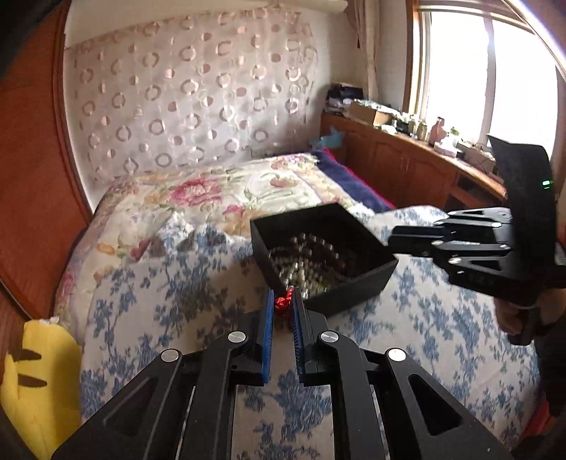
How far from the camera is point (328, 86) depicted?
179.0cm

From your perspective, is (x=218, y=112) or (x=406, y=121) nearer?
(x=406, y=121)

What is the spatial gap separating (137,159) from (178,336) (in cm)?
198.7

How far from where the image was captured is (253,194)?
1002 mm

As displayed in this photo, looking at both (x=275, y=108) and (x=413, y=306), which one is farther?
(x=275, y=108)

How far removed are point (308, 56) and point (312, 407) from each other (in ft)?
7.696

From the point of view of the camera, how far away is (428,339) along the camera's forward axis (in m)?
0.190

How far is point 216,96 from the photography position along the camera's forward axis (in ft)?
4.977

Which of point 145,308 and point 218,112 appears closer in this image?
point 145,308

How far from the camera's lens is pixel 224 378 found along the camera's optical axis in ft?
0.184

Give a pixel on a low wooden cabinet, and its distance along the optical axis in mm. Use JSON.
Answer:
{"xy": [396, 155], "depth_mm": 1331}

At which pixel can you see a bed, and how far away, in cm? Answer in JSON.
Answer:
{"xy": [212, 198], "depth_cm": 97.2}

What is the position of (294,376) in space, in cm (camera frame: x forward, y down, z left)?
(17.1, 12.4, -1.1)

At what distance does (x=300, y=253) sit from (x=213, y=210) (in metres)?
0.717

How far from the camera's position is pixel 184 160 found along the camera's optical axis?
5.756 ft

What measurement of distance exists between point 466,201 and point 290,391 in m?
1.348

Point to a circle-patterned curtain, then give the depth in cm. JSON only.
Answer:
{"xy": [184, 92], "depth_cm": 137.5}

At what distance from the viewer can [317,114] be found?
1957mm

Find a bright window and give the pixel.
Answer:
(460, 70)

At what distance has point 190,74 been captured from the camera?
129.4 cm

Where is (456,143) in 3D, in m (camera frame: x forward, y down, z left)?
(1.097, -0.713, -1.276)
